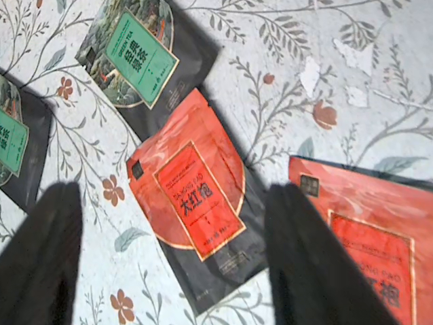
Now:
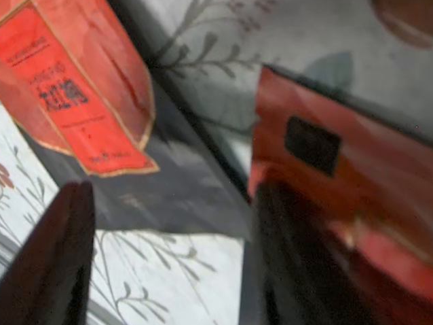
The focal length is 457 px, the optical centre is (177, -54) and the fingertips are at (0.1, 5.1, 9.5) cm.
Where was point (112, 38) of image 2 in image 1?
[228, 153]
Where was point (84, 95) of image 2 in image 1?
[210, 191]
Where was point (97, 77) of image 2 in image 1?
[219, 177]
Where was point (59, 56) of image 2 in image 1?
[200, 170]
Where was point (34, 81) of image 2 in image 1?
[180, 195]
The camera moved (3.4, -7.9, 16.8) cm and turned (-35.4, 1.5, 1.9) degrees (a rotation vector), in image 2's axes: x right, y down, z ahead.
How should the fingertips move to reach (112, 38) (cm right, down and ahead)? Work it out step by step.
In image 1: (228, 153)
Lens distortion: small, but non-square pixels can throw off triangulation
Depth ~ 9.8 cm
Right of the camera ~ -1.4 cm
Down from the camera ~ 1.8 cm
Offset = (right, down, depth) - fingertips = (-1.4, 1.8, 9.8) - (0.1, 5.1, 9.5) = (-1.5, -3.3, 0.3) cm
Would closing now pinch that exact spot? no
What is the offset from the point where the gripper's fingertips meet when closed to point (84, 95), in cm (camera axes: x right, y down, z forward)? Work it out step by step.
In image 1: (210, 191)
Lens distortion: small, but non-square pixels can throw off triangulation
Depth ~ 11.3 cm
Right of the camera ~ -2.3 cm
Down from the camera ~ 3.4 cm
Offset = (right, down, depth) - fingertips = (-2.3, 3.4, 11.3) - (0.1, 5.1, 9.5) = (-2.4, -1.7, 1.8) cm
Would closing now pinch that exact spot? no
